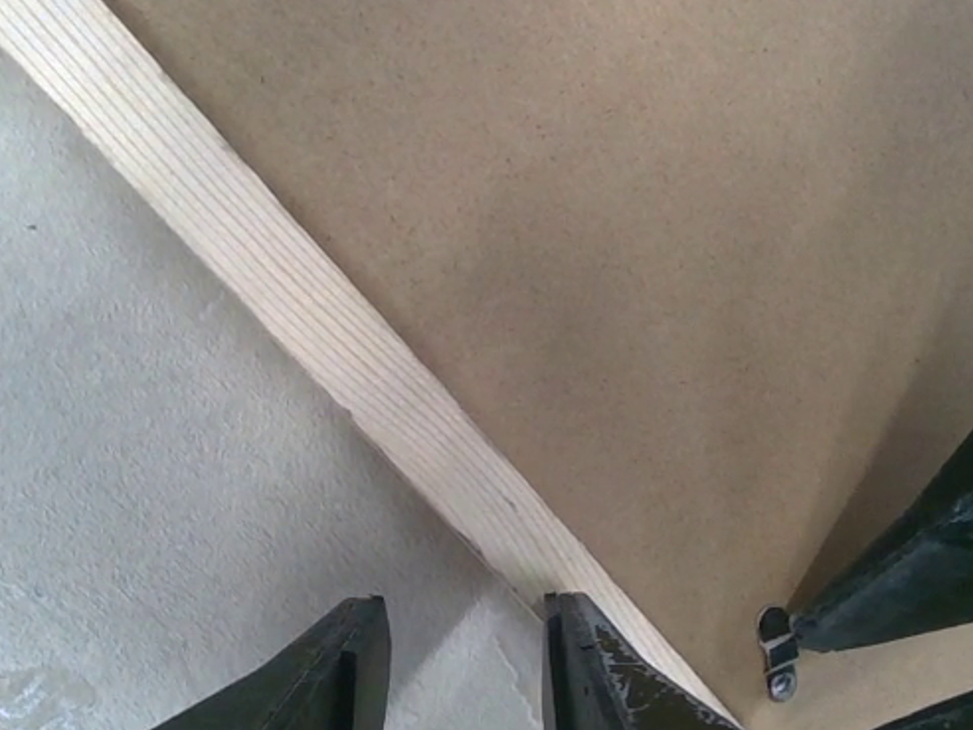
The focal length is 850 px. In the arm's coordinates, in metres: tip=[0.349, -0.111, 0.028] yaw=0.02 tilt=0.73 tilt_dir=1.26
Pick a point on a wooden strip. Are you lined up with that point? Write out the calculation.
Wooden strip: pixel (52, 26)
Where the gripper would land, going straight down: (445, 587)
Gap right in the picture ~ -0.061 m
Gap up in the picture ~ 0.092 m
Picture right, in the arm's axes = (cos(yaw), sin(yaw)) = (cos(0.02), sin(0.02)) = (1.000, 0.020)
Picture up, in the arm's axes = (-sin(yaw), cos(yaw)) = (-0.020, 1.000)
Move = gap right * picture right + gap up * picture up = -0.061 * (1.000, 0.020) + 0.092 * (-0.020, 1.000) = (-0.063, 0.091) m
Goal = tip + move = (0.349, -0.111) + (-0.063, 0.091) = (0.286, -0.020) m
Length of the move = sqrt((-0.063)**2 + 0.091**2) = 0.111 m
Lined up (within 0.02 m)? 0.111 >= 0.02, so no
